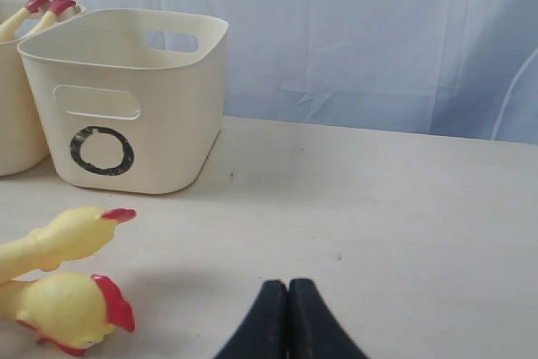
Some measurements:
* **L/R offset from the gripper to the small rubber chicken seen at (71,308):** 14 cm left.
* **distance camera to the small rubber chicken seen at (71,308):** 29 cm.
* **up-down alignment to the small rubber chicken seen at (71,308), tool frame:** 10 cm down.
